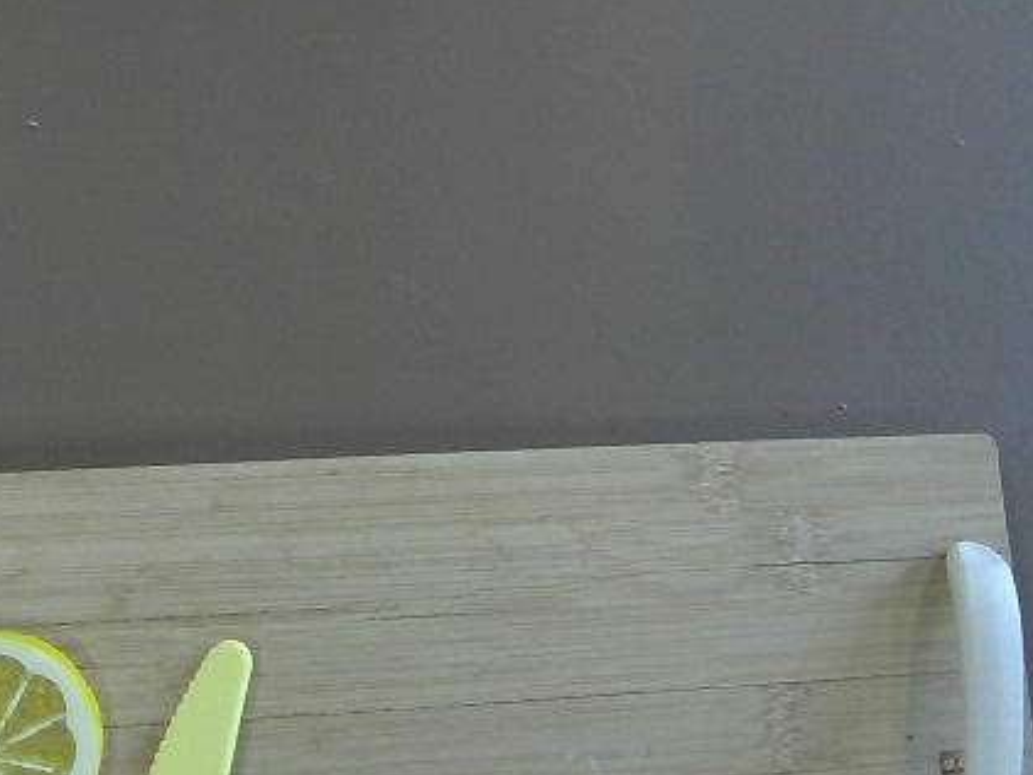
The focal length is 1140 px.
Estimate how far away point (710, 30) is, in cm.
35.9
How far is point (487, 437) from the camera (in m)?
0.322
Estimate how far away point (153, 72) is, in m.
0.333
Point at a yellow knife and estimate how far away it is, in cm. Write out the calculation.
Position in the image: (190, 773)
Opposite edges: (167, 731), (232, 753)
Size in the image = sqrt((232 - 167)**2 + (753 - 731)**2) = 69 px
Actual size ~ 1.7 cm
Distance from the camera = focal length * actual size / size in the image = 1140 * 1.7 / 69 = 28.1 cm
